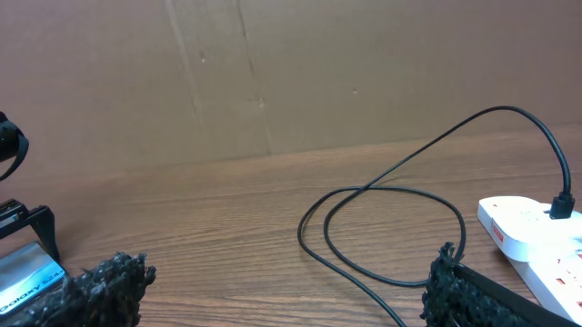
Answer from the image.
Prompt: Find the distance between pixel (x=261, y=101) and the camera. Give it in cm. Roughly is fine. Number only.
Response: 62

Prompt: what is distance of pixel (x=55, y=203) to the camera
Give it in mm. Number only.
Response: 642

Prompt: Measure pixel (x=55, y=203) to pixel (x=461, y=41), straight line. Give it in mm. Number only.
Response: 881

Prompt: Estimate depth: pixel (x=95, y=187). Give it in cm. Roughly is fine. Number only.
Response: 68

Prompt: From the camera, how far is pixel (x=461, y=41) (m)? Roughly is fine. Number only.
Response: 0.52

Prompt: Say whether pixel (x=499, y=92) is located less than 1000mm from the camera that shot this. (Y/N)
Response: Y

